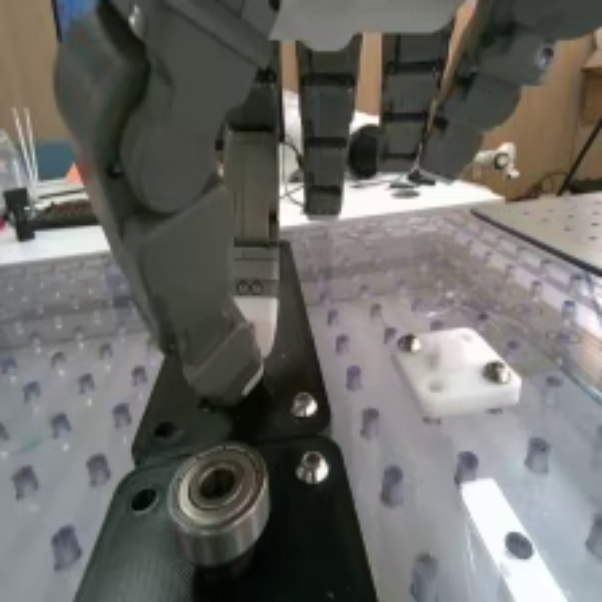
<question>Give a pixel on a black plate, and its distance along the optical axis in m. It may not be in the frame, in which case answer "missing".</question>
<answer>(x=302, y=525), 0.094 m</answer>
<question>the depth at the spot at (x=538, y=210)?</question>
<answer>0.346 m</answer>
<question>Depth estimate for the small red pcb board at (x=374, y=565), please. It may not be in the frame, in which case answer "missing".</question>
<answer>missing</answer>
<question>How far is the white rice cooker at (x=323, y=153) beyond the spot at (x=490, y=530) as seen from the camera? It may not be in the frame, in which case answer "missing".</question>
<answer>missing</answer>
<question>dist the white block at (x=458, y=372) to the spot at (x=296, y=237)? It may not be in the frame, in which case answer "missing".</question>
<answer>0.210 m</answer>
